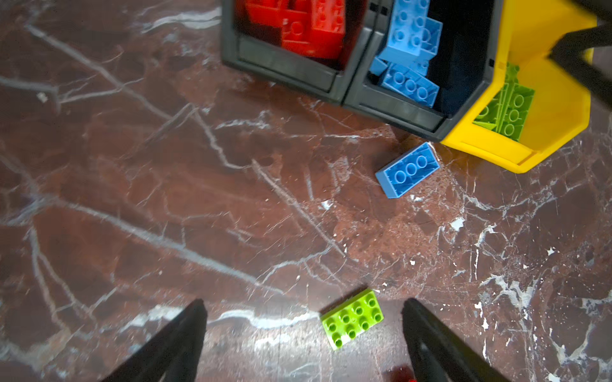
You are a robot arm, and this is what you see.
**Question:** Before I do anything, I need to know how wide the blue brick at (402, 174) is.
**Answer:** Best guess: 34 mm.

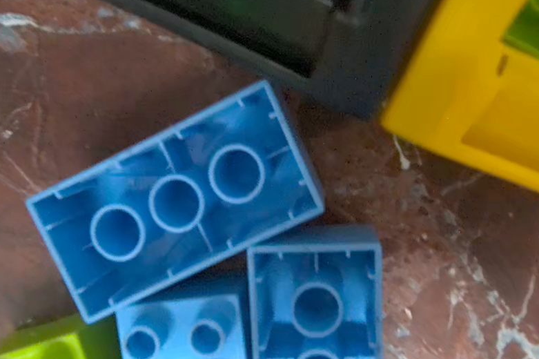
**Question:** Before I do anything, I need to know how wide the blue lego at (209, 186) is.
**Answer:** Best guess: 31 mm.

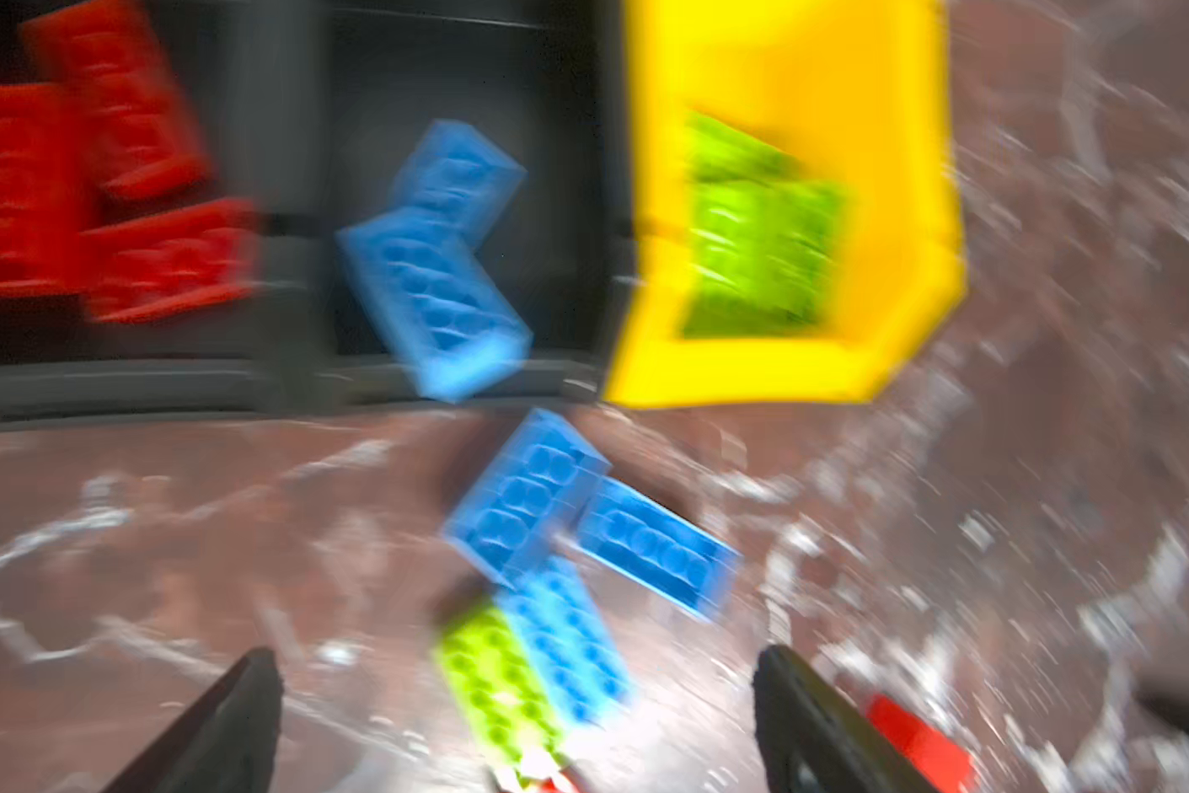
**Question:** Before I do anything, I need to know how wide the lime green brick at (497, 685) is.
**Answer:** Best guess: 32 mm.

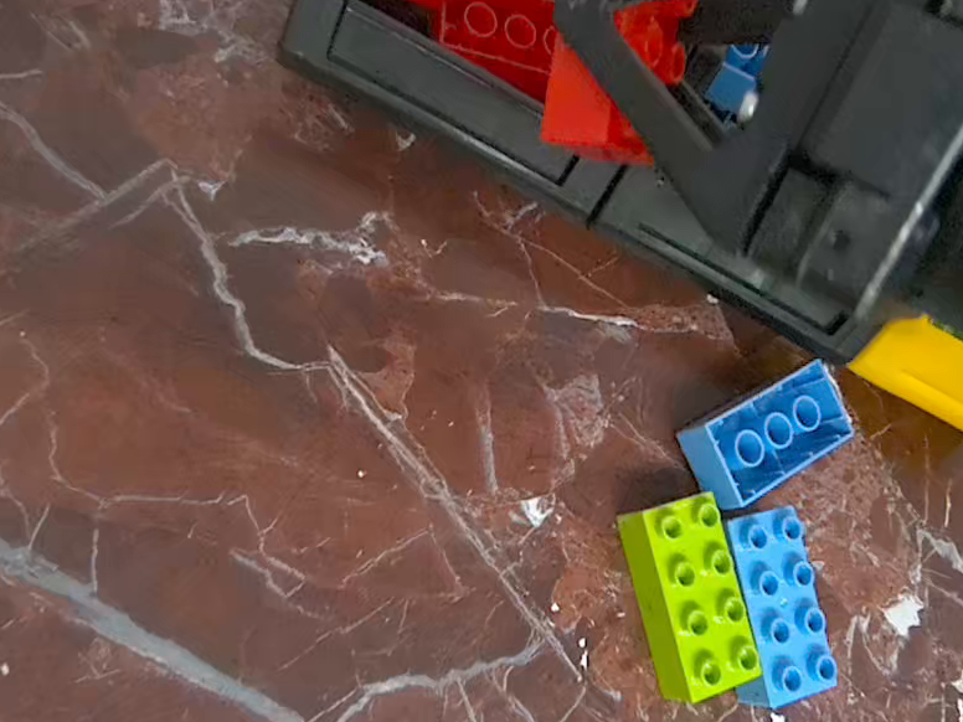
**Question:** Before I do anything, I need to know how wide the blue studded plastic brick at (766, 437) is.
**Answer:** Best guess: 33 mm.

